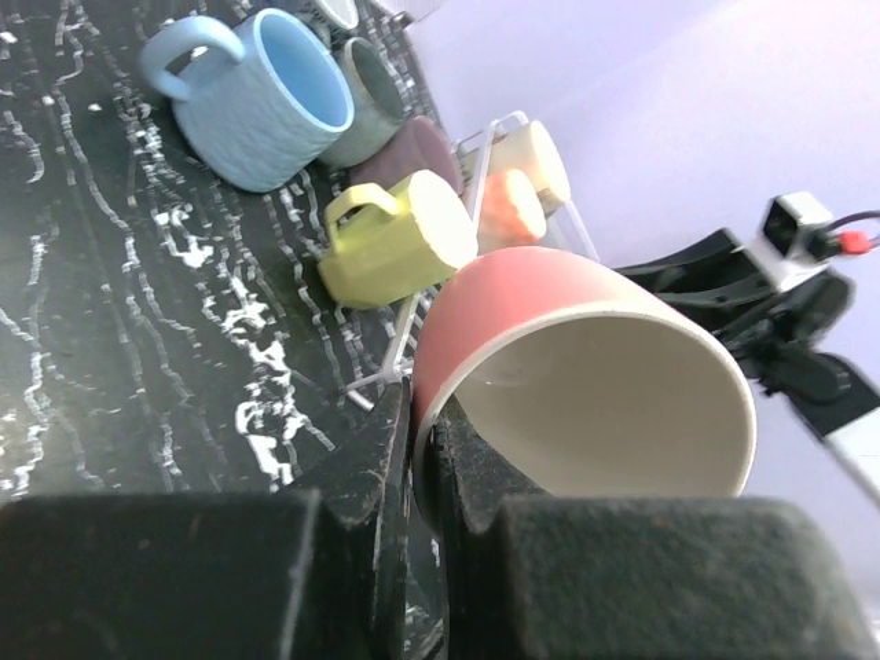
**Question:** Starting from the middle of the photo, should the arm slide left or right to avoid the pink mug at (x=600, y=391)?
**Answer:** Left.

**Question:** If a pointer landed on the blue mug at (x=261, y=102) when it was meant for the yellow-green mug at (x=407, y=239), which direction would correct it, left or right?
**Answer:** Right.

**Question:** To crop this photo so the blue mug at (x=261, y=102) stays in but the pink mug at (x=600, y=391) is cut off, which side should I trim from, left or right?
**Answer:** Right.

